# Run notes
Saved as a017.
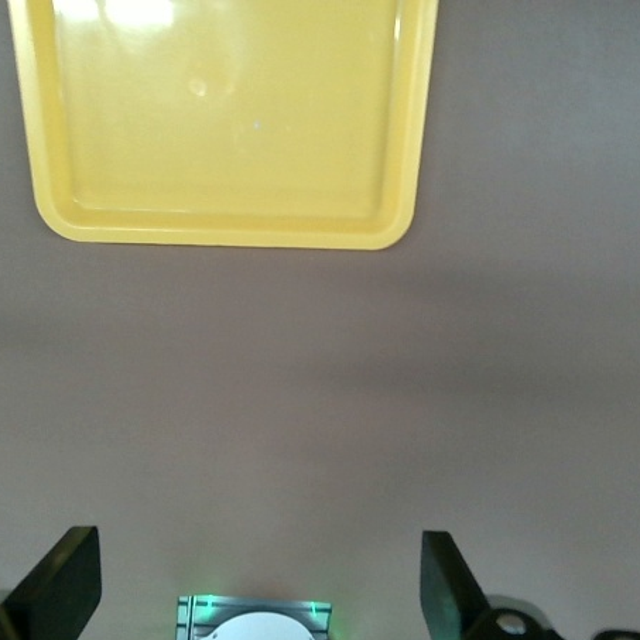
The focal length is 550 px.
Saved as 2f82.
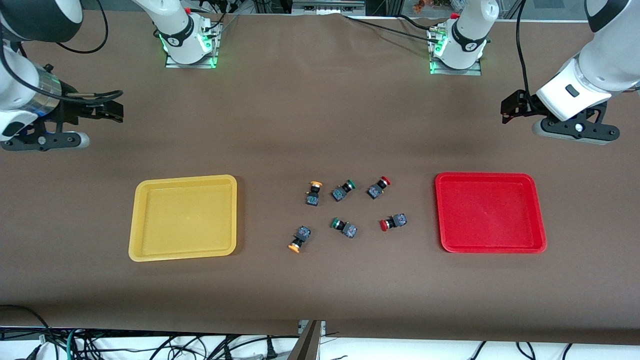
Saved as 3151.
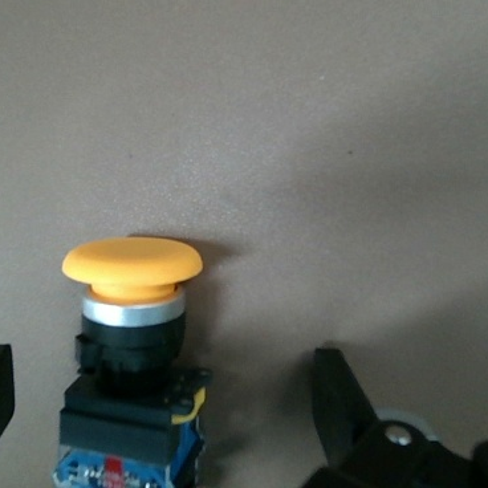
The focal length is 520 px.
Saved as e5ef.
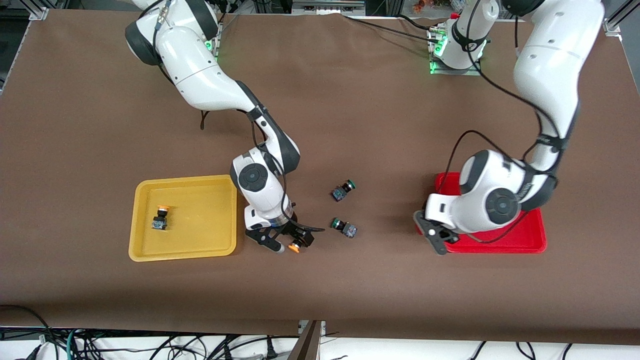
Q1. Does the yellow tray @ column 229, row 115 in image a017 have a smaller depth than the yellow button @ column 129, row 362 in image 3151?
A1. No.

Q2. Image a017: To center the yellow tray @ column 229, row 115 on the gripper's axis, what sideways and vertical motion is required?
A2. 50 millimetres left, 221 millimetres up.

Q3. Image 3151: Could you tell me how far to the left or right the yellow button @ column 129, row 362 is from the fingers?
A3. 9 millimetres left.

